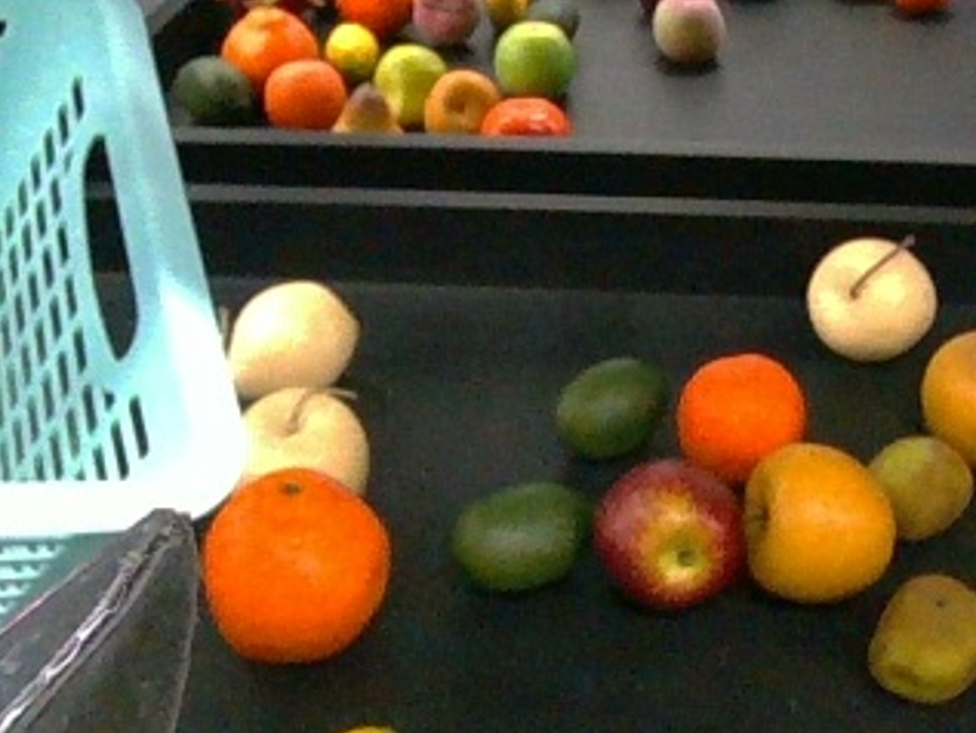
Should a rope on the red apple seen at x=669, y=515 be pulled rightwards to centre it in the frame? No
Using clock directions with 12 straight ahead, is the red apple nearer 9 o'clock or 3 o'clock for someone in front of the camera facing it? 9 o'clock
